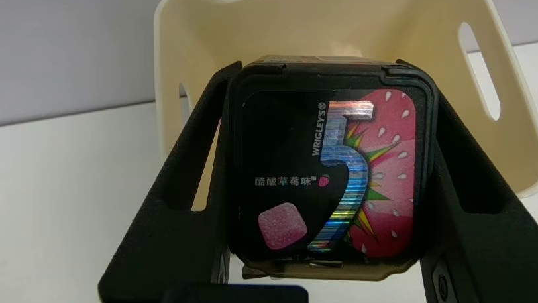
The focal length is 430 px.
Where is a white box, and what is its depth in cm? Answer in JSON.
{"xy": [414, 14], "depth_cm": 20.8}
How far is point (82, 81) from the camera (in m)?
0.26
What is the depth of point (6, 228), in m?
0.27
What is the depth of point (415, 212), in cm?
9.4
